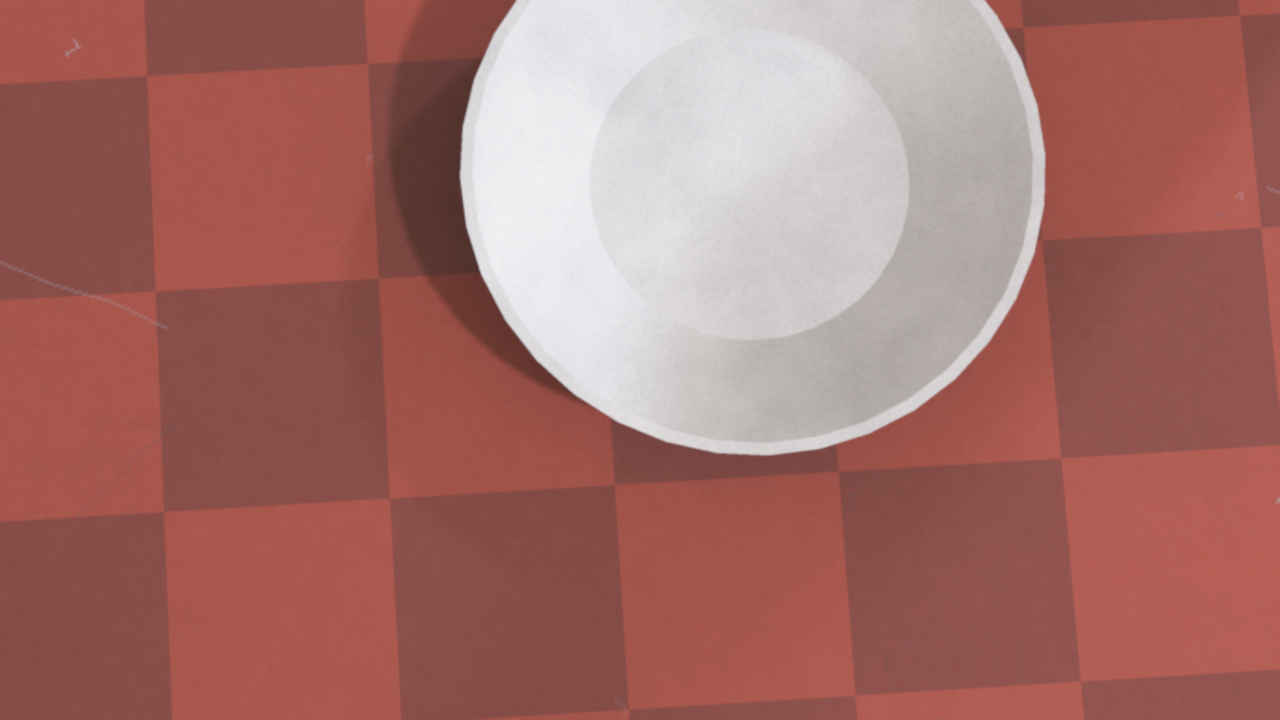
Distance from pixel (651, 402) to the plate at (753, 206)?
A: 0.060 m
B: 0.011 m
C: 0.034 m
D: 0.019 m
A: 0.060 m
Please estimate how far pixel (741, 309) lies from pixel (495, 174).
A: 0.034 m
B: 0.070 m
B: 0.070 m
The plate at (753, 206) is how far from the camera?
A: 0.859 m
B: 1.269 m
A: 0.859 m
depth from camera for pixel (981, 351)
A: 0.408 m
B: 0.858 m
C: 1.803 m
B: 0.858 m
Checking: how far is pixel (1202, 658) from my camera right now?
A: 1.782 m
B: 0.845 m
C: 1.227 m
D: 2.589 m
B: 0.845 m
Estimate depth: pixel (741, 309).
A: 0.854 m
B: 0.427 m
A: 0.854 m
